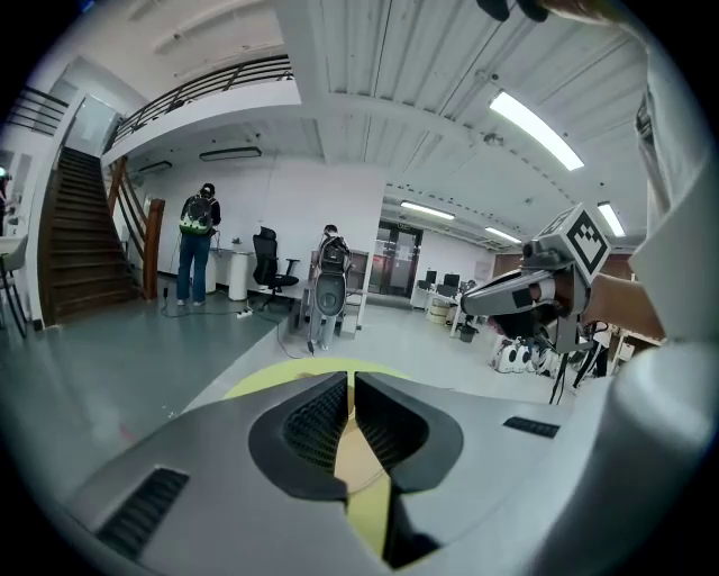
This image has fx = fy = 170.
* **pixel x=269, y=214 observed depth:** 8ft
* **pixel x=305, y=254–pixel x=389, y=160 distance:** 7ft
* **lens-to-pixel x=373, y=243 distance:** 9ft
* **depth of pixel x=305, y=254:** 9ft
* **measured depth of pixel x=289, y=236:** 8ft
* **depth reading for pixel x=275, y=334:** 6ft
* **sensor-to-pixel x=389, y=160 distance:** 8ft
